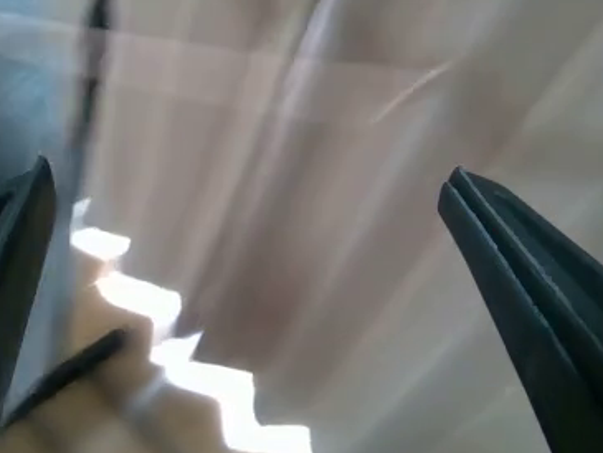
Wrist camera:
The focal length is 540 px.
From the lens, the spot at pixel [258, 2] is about 594mm away.
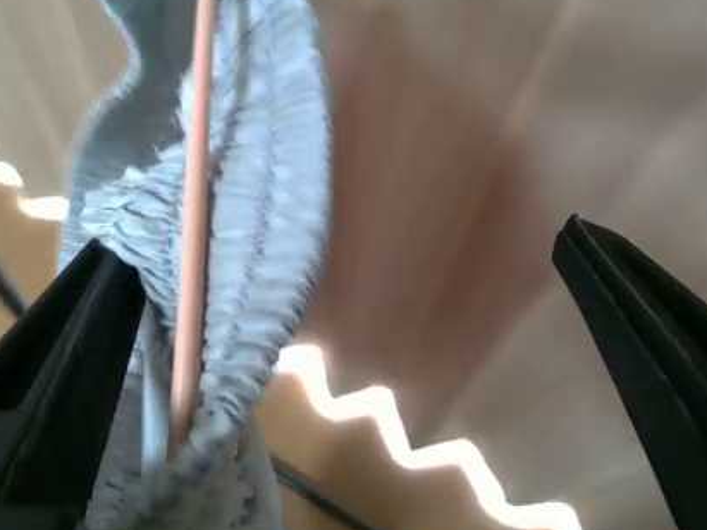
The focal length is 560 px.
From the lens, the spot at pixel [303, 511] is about 947mm away.
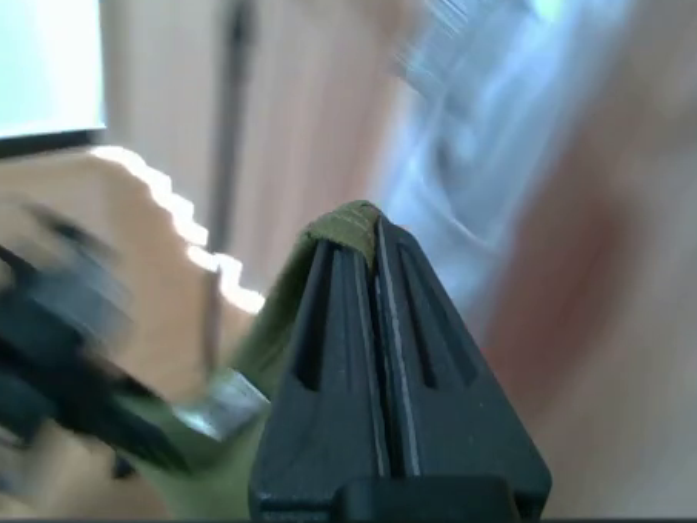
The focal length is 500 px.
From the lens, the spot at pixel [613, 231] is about 551mm away.
